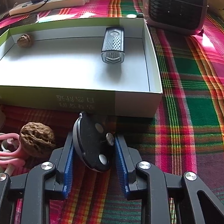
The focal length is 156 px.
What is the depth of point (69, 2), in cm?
37.2
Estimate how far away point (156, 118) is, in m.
0.139
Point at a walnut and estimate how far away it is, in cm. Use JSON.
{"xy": [24, 40], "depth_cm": 22.8}
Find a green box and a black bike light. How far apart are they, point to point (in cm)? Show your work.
Green box: at (44, 99), depth ≈ 14.0 cm
Black bike light: at (113, 46), depth ≈ 17.8 cm
Gap across the image ≈ 9.4 cm
Depth gap = 17.8 − 14.0 = 3.8 cm
Distance = √(gap across the image² + depth gap²) = √(9.4² + 3.8²) = 10.1 cm
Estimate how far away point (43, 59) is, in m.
0.216
